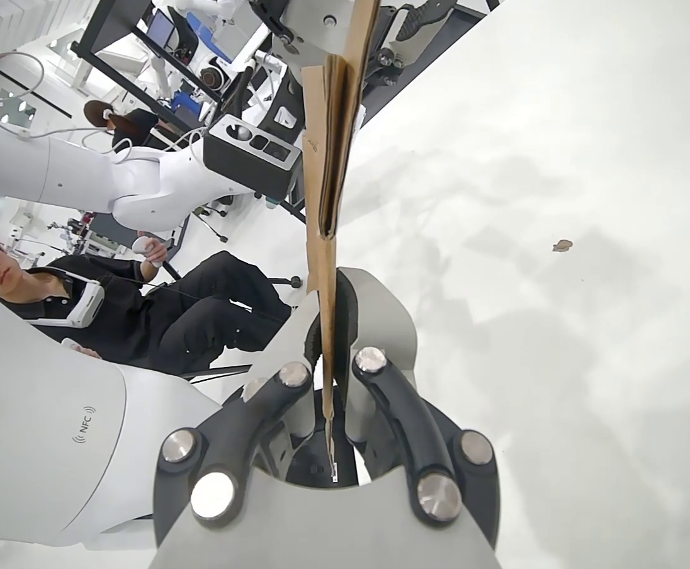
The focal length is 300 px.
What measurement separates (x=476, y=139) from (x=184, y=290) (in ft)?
2.976

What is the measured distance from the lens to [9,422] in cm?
24.6

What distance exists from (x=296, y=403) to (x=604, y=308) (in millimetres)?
250

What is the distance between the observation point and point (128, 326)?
87.2 centimetres

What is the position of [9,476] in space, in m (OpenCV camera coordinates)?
(-0.295, 0.170, 0.240)

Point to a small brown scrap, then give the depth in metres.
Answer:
[563,247], 0.256 metres

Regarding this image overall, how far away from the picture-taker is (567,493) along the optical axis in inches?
7.73

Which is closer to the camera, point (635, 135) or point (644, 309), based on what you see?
point (644, 309)

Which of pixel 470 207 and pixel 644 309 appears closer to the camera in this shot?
pixel 644 309

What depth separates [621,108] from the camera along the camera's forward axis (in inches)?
10.22

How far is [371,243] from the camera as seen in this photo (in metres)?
0.415

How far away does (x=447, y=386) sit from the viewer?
277 millimetres

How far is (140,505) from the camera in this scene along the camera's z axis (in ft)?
1.073

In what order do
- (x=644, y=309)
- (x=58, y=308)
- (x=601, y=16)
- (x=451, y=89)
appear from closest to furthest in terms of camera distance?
1. (x=644, y=309)
2. (x=601, y=16)
3. (x=451, y=89)
4. (x=58, y=308)

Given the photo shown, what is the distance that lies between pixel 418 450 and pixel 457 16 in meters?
1.108

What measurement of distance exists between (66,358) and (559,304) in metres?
0.496

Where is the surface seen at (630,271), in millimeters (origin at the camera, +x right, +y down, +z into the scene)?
(211, -8, 218)

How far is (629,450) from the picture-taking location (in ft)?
0.605
